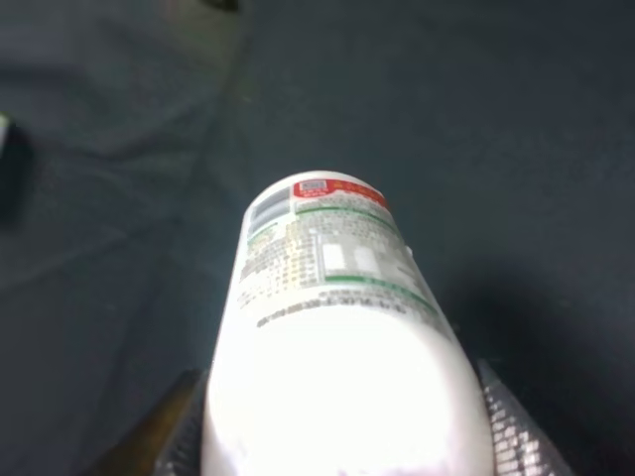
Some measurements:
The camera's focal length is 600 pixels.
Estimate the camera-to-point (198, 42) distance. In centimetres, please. 34.2cm.
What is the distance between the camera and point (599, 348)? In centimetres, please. 33.0cm.
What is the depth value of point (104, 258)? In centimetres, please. 36.6cm.
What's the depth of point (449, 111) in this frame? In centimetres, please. 32.8cm.
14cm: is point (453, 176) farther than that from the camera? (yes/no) Yes.
